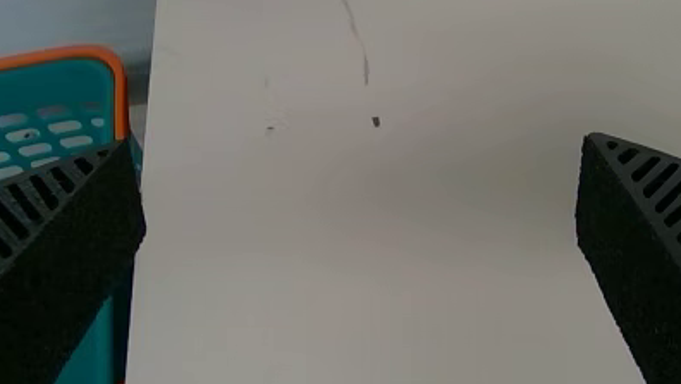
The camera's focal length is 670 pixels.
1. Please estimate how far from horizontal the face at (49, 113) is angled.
80°
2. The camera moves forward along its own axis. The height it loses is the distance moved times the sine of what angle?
62°
